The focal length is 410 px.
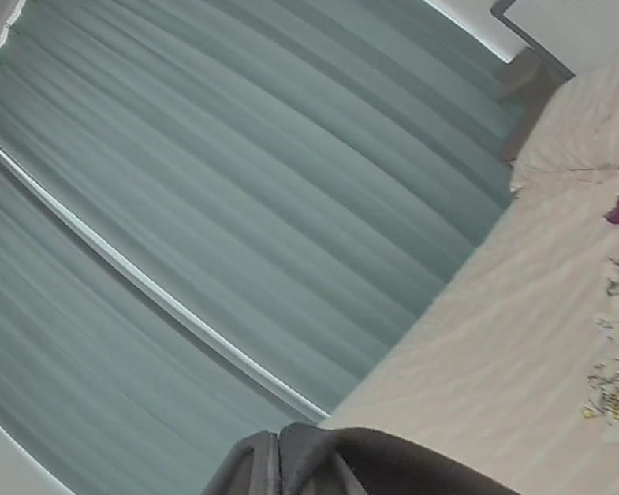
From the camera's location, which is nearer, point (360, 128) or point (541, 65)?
point (541, 65)

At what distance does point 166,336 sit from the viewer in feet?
6.259

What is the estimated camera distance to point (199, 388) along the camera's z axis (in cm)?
193.9

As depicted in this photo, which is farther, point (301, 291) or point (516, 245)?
point (301, 291)

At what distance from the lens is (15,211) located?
6.144 ft

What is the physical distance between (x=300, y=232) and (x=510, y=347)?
3.551 feet

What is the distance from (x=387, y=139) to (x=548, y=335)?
3.729 ft

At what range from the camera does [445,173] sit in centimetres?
171.4

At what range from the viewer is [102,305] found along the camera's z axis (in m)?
1.912

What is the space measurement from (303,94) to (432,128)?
573mm

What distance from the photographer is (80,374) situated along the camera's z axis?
1992 millimetres

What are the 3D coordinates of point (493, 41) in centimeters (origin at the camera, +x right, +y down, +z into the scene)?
(77.8, -83.9, 151.1)

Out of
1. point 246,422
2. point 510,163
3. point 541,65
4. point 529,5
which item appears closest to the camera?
point 529,5

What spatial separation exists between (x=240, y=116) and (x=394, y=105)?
670 millimetres

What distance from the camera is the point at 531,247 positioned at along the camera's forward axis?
1059 mm

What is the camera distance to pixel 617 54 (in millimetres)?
996

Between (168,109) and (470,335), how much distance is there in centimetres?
153.7

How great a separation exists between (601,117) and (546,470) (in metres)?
0.841

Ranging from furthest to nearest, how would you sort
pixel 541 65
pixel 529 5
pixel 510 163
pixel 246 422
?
pixel 246 422
pixel 510 163
pixel 541 65
pixel 529 5

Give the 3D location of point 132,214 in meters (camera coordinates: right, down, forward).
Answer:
(-0.841, -0.151, 1.824)

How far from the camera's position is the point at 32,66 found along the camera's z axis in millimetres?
1741

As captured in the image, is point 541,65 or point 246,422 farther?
point 246,422

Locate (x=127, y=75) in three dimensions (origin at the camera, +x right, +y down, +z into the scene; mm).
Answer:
(-857, -816, 1721)
